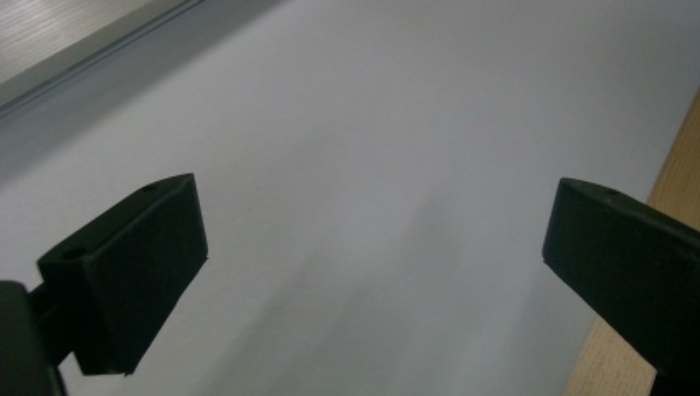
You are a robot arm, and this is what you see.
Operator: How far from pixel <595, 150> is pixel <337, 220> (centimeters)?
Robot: Approximately 13.2 centimeters
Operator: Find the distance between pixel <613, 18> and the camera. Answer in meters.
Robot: Approximately 0.229 meters
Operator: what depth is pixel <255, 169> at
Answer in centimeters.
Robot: Approximately 16.4 centimeters
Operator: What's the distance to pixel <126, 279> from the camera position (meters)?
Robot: Approximately 0.067 meters
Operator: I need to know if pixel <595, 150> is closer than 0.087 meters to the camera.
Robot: No
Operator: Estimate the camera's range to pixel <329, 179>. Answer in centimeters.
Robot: Approximately 16.2 centimeters
